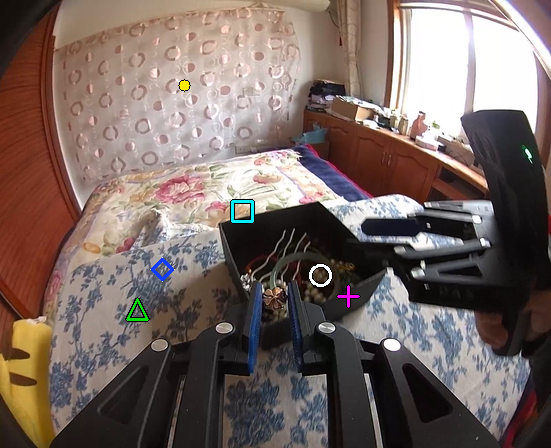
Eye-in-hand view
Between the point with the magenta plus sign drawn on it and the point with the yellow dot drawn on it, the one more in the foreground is the point with the magenta plus sign drawn on it.
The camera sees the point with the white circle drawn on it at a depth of 21.1 cm.
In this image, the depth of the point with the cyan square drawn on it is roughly 82.2 cm.
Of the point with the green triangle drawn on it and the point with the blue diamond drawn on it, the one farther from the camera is the point with the blue diamond drawn on it.
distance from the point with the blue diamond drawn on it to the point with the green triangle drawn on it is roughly 6.4 cm
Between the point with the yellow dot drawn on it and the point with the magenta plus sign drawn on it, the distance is 197.8 cm.
